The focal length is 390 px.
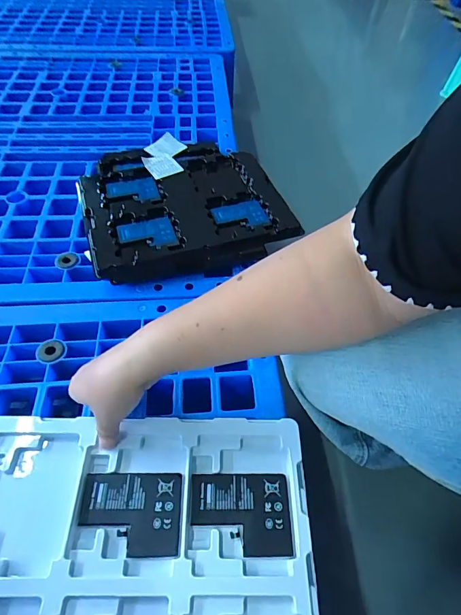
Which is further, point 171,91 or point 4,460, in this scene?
point 171,91

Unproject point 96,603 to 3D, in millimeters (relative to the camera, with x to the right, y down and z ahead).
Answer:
(-107, 235, 306)

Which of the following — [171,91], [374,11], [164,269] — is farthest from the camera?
[374,11]

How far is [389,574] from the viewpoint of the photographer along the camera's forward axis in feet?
1.610

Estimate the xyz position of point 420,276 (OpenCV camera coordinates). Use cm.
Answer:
(11.5, -1.9, 23.4)

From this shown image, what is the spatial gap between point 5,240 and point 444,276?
1.865 feet

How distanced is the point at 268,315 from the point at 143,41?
107.1cm

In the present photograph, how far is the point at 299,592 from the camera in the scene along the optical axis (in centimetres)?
31.5

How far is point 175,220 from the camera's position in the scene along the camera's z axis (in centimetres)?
55.6

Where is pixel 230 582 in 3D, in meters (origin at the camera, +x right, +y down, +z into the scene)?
(0.000, 0.226, 0.317)

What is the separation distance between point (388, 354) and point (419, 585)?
0.359m

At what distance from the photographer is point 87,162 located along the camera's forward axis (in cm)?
68.4

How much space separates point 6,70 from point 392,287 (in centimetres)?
105.0

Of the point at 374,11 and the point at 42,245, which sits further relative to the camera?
the point at 374,11

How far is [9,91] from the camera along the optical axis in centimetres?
82.4

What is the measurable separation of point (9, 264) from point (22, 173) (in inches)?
8.79

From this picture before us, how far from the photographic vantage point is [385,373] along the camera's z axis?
1.039ft

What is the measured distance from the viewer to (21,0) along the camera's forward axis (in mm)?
1197

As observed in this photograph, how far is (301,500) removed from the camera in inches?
14.11

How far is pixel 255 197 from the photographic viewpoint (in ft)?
1.962

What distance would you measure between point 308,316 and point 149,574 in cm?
25.0

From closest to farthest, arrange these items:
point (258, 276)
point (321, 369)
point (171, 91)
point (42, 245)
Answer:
point (258, 276) < point (321, 369) < point (42, 245) < point (171, 91)

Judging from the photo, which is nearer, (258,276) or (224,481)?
(258,276)
